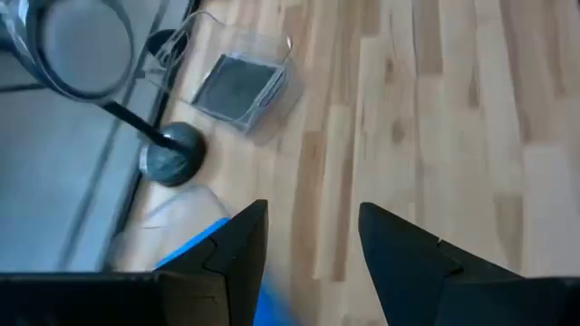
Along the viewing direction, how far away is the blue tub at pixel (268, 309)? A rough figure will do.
about 39cm
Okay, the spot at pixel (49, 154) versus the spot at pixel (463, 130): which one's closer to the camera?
the spot at pixel (463, 130)
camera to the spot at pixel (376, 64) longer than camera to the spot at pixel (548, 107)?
yes
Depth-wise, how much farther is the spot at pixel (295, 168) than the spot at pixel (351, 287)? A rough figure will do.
about 9cm
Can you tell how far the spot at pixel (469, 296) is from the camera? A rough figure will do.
about 5cm
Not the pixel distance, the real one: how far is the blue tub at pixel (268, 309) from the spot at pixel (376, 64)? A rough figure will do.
about 42cm
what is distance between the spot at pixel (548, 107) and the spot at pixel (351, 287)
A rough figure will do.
about 36cm
